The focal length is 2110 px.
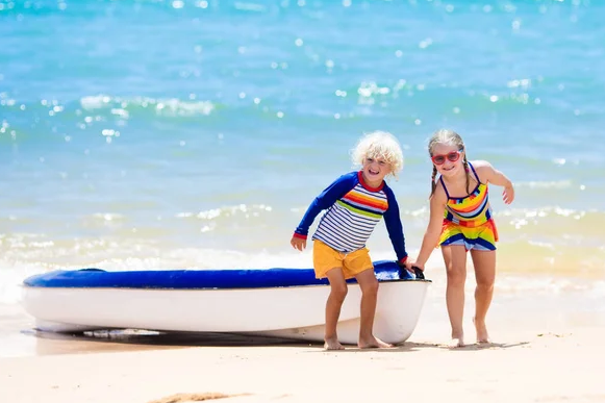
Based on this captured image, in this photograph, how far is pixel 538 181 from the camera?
2423 cm

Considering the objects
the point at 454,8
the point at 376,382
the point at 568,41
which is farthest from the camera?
the point at 454,8

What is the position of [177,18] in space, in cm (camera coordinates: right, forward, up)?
(-273, 4609, 401)

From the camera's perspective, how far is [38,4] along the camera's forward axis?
4953 centimetres

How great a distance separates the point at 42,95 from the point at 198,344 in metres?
20.7

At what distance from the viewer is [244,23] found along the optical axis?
44.8 metres

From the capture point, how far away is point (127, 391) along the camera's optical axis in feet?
30.5

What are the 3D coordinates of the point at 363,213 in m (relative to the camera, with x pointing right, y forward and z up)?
(0.34, 11.66, -0.07)

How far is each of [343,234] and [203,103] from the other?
2081cm

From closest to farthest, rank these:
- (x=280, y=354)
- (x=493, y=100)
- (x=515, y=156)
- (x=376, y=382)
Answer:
(x=376, y=382)
(x=280, y=354)
(x=515, y=156)
(x=493, y=100)

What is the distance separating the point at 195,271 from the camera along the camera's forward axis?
12938 mm

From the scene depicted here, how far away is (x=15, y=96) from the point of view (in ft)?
108

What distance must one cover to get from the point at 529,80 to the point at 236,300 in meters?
22.5

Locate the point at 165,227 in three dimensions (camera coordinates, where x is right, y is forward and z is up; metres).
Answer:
(-1.40, 21.41, -0.26)

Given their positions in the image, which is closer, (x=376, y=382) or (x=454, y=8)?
(x=376, y=382)

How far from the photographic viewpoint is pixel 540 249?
19187 millimetres

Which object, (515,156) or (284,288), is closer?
(284,288)

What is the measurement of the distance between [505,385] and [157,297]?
4747 mm

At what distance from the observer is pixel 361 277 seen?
11.8m

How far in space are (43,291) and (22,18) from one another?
107 feet

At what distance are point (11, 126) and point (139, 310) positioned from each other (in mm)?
17028

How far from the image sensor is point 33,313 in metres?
13.9

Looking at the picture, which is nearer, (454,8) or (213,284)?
(213,284)
